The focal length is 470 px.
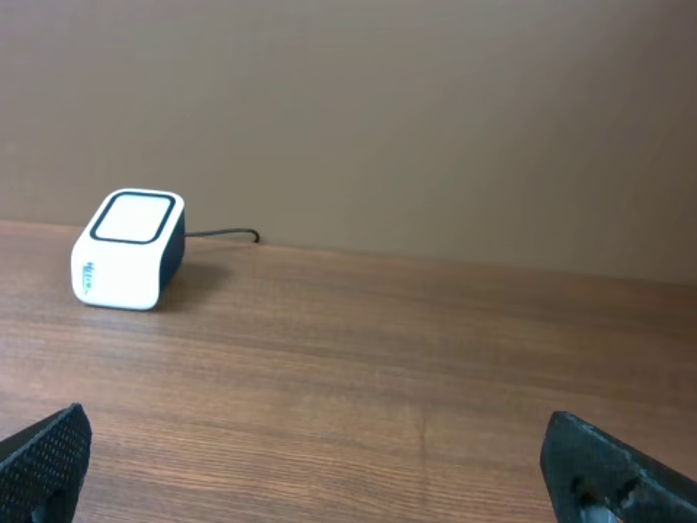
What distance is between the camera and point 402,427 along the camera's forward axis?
35.8cm

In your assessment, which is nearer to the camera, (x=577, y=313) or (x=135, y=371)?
(x=135, y=371)

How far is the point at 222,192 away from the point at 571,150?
43.6cm

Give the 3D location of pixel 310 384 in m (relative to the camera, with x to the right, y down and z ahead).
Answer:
(-0.032, 0.102, 0.390)

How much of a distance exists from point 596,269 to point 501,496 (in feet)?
1.422

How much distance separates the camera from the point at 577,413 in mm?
395

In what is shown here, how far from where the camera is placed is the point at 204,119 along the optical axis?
57.0cm

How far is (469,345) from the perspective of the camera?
1.539ft

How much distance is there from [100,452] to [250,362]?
13.8cm

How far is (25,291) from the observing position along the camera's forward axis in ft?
1.543

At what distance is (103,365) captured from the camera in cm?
38.1

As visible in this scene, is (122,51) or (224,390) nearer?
(224,390)

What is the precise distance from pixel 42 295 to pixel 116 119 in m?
0.240

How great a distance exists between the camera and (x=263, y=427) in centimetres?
34.0

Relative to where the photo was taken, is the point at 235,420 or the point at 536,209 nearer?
the point at 235,420

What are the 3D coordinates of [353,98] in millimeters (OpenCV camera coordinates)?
(5, -193, 558)

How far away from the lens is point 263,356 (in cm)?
41.6

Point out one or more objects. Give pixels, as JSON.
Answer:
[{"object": "thin black cable", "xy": [237, 230]}]
